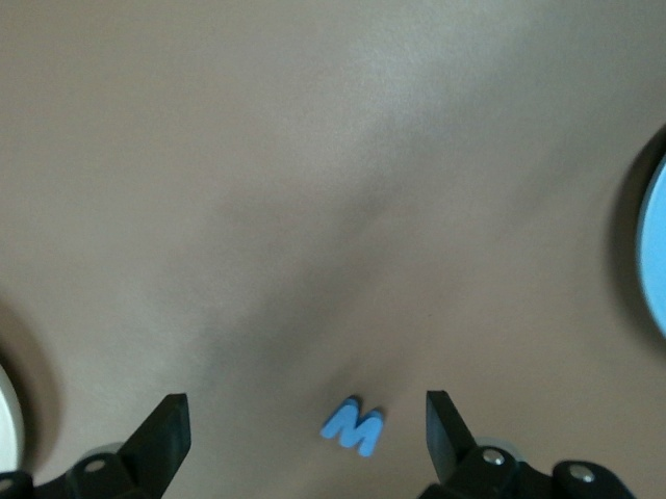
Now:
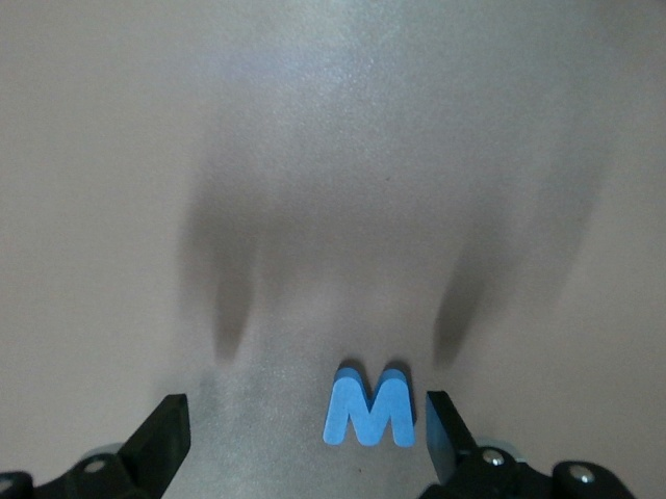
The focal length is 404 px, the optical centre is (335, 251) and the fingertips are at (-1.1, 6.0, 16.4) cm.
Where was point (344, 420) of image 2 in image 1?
[337, 427]
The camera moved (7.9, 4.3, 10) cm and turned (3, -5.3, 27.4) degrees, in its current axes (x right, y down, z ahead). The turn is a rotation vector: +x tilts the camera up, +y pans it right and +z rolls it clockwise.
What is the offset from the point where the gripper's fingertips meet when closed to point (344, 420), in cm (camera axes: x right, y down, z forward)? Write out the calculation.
In image 1: (337, 427)
Lens distortion: small
With the camera's turn undone = (337, 427) rotated by (-3, 5.3, -27.4) degrees = (463, 424)
Parallax in x = 463 − 344 = 119 px
Pixels from centre = 463 − 335 = 128 px
Depth = (focal length × move right − pixels from centre × move ahead) ÷ parallax = (404 × 7.9 − 128 × 10) ÷ 119 = (3191.6 − 1280) ÷ 119 = 1911.6 ÷ 119 = 16.1 cm
Right of the camera = (x − centre x) × depth ÷ focal length = (344 − 335) × 16.1 ÷ 404 = 0.4 cm
Down from the camera = (y − centre y) × depth ÷ focal length = (420 − 251) × 16.1 ÷ 404 = 6.7 cm
Offset = (right, down, depth) − fingertips = (0.4, 6.7, 16.1) − (-1.1, 6.0, 16.4) = (1.5, 0.7, -0.3) cm
Would closing now pinch that exact spot? yes
